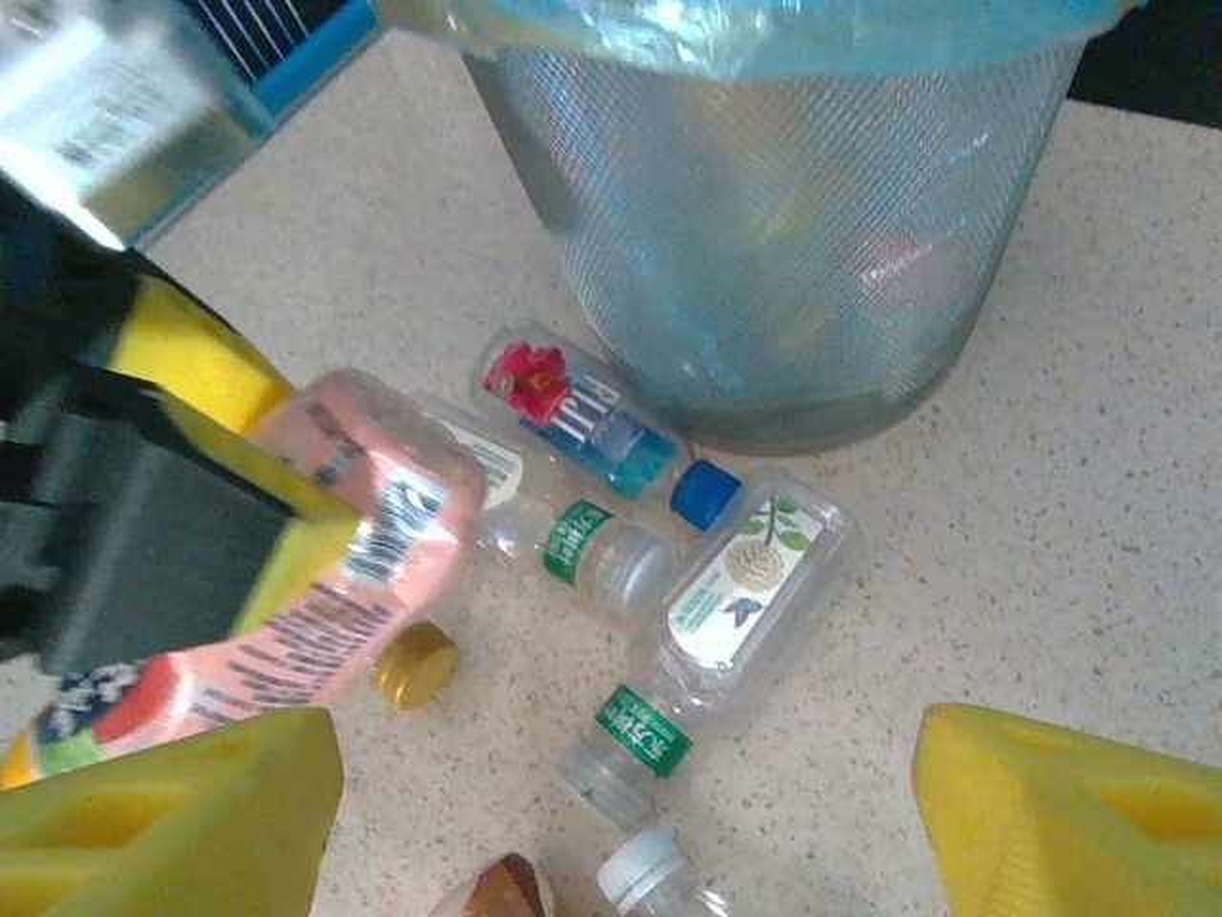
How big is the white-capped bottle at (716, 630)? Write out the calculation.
Actual span ≈ 15.9 cm
Edge pixels: (582, 798), (823, 496)
Span in pixels = sqrt((823 - 582)^2 + (798 - 496)^2) = 386 px
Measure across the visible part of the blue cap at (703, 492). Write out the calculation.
Actual span ≈ 2.8 cm
Edge pixels: (686, 518), (719, 469)
Span in pixels = sqrt((719 - 686)^2 + (518 - 469)^2) = 59 px
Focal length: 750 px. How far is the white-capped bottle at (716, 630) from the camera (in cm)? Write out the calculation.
Distance = focal length * actual span / span in pixels = 750 * 15.9 / 386 = 30.9 cm
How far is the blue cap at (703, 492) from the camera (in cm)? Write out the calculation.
Distance = focal length * actual span / span in pixels = 750 * 2.8 / 59 = 35.6 cm
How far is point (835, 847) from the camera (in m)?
0.305
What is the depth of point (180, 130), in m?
0.134
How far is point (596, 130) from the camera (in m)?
0.243
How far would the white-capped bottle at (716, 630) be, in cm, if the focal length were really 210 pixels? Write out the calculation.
Distance = focal length * actual span / span in pixels = 210 * 15.9 / 386 = 8.7 cm
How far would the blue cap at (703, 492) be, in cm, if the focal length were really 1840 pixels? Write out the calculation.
Distance = focal length * actual span / span in pixels = 1840 * 2.8 / 59 = 87.3 cm
